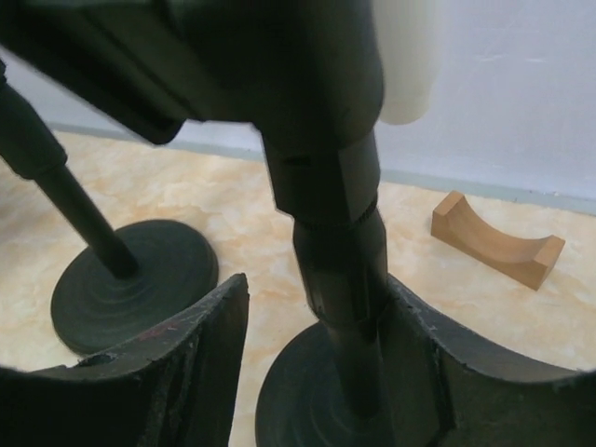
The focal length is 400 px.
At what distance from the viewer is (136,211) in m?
0.346

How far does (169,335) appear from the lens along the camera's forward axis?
8.9cm

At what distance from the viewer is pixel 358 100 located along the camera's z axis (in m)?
0.060

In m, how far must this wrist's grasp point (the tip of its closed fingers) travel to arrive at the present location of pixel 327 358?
0.077

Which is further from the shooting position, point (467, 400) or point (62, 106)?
point (62, 106)

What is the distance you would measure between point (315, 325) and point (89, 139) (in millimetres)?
352

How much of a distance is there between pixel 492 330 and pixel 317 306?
153 mm

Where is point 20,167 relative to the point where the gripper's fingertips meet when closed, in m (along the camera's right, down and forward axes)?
(-0.136, -0.048, 0.048)

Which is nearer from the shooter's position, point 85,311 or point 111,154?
point 85,311

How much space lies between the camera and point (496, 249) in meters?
0.247

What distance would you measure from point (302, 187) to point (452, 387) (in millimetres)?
45

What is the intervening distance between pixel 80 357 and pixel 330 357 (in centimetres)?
15.8

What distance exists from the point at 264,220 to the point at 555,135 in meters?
0.221

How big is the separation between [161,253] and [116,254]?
32mm

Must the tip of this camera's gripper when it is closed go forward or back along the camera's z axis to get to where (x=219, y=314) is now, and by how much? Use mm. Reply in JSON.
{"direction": "back", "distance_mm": 43}

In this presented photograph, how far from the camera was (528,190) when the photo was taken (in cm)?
30.3

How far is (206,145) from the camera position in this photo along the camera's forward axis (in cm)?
41.4

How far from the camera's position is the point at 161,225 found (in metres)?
0.302

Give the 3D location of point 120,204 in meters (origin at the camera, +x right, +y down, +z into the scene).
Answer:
(-0.152, -0.016, 0.357)

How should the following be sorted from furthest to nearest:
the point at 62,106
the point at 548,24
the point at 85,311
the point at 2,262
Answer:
the point at 62,106 > the point at 2,262 > the point at 85,311 > the point at 548,24

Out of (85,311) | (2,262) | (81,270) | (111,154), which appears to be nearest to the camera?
(85,311)

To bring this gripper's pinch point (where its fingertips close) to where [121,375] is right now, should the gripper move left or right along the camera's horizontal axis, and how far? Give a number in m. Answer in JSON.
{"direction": "left", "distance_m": 0.031}

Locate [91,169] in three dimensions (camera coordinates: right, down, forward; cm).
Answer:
(-19.9, -5.2, 40.2)

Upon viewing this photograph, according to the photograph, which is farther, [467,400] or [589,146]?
[589,146]

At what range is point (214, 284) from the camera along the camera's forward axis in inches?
10.69

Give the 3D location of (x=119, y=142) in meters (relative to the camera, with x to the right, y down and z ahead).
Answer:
(-0.185, -0.085, 0.430)

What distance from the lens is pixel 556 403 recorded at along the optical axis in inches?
1.66
